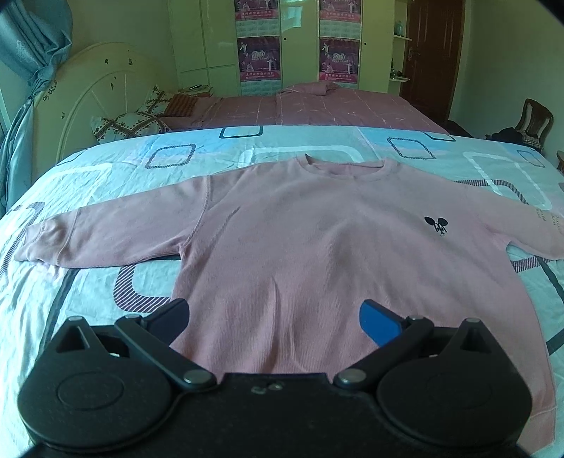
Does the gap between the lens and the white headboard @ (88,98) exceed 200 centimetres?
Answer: No.
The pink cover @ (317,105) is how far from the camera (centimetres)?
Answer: 147.0 centimetres.
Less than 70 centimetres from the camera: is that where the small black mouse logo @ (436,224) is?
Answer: Yes.
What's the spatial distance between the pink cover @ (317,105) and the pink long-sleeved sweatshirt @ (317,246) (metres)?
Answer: 1.424 metres.
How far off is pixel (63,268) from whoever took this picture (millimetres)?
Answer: 313 millimetres.
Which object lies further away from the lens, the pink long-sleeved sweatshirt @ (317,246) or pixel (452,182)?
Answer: Pixel (452,182).
